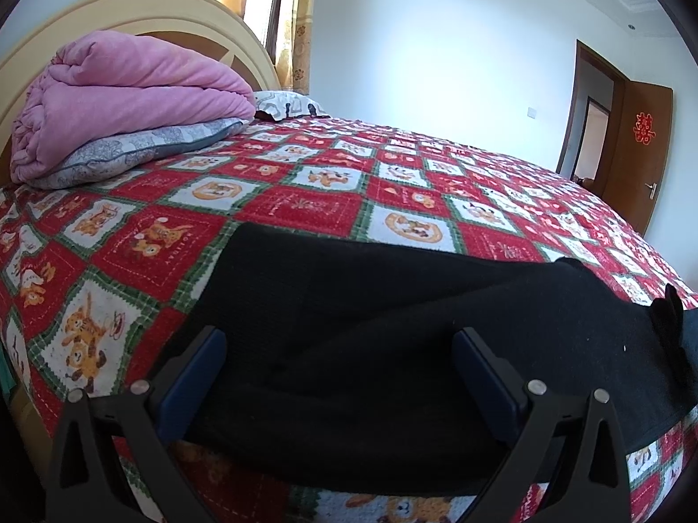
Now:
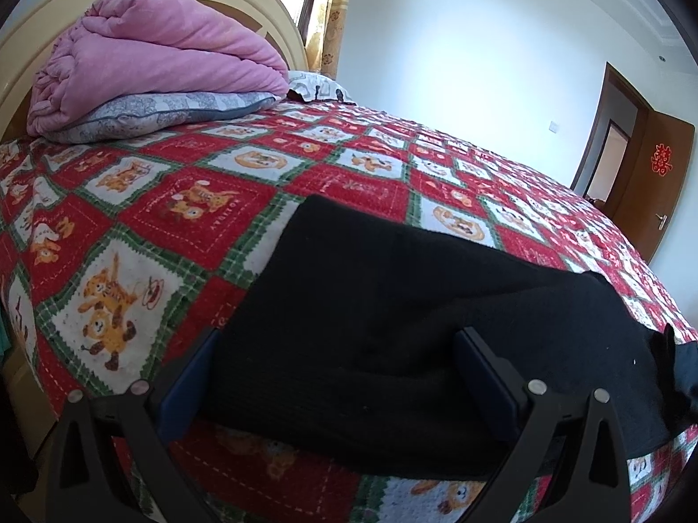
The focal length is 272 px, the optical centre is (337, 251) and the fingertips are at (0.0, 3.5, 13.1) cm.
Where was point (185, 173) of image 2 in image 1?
[147, 212]
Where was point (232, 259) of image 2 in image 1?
[182, 290]
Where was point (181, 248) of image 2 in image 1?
[140, 284]
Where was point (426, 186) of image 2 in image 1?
[384, 193]
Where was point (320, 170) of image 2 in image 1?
[273, 192]
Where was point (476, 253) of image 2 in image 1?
[414, 259]
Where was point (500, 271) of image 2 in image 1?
[443, 275]
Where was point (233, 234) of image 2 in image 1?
[184, 266]
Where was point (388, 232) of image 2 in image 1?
[311, 252]
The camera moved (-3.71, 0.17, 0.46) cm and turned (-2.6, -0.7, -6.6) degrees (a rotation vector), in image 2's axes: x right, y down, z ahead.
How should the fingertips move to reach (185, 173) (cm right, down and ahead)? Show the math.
In image 1: (147, 212)
Lens distortion: too large to triangulate
Estimated depth ≈ 20.2 cm
Right of the camera ≈ -13.2 cm
Down from the camera ≈ -6.8 cm
From the fingertips = (right, down, depth) − fingertips = (-13.2, -6.8, 20.2) − (0.0, 3.5, 13.1) = (-13.2, -10.3, 7.1) cm
Between the fingers? no
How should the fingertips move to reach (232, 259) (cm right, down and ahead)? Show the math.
In image 1: (182, 290)
Lens distortion: too large to triangulate
Estimated depth ≈ 14.3 cm
Right of the camera ≈ -5.8 cm
Down from the camera ≈ 0.4 cm
From the fingertips = (right, down, depth) − fingertips = (-5.8, 0.4, 14.3) − (0.0, 3.5, 13.1) = (-5.8, -3.1, 1.2) cm
Between the fingers? no
